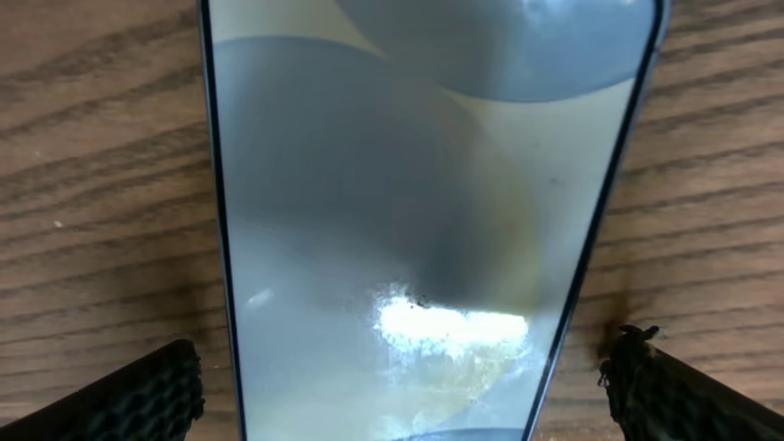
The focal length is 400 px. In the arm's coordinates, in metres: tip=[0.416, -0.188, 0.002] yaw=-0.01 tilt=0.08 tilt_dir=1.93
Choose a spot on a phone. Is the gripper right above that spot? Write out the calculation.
Phone: at (423, 118)
Where the gripper would land: (389, 362)
Error right in the image ~ 0.006 m
Error up in the image ~ 0.057 m
Image right, in the arm's axes = (cos(yaw), sin(yaw)) = (cos(-0.01), sin(-0.01)) = (1.000, -0.010)
Image up, in the arm's axes = (-sin(yaw), cos(yaw)) = (0.010, 1.000)
Move = error right * image right + error up * image up = 0.006 * (1.000, -0.010) + 0.057 * (0.010, 1.000) = (0.007, 0.057) m
New position = tip + move = (0.416, -0.188) + (0.007, 0.057) = (0.423, -0.131) m
Distance to move = sqrt(0.007**2 + 0.057**2) = 0.057 m
Lined up (within 0.02 m)? 0.057 >= 0.02, so no
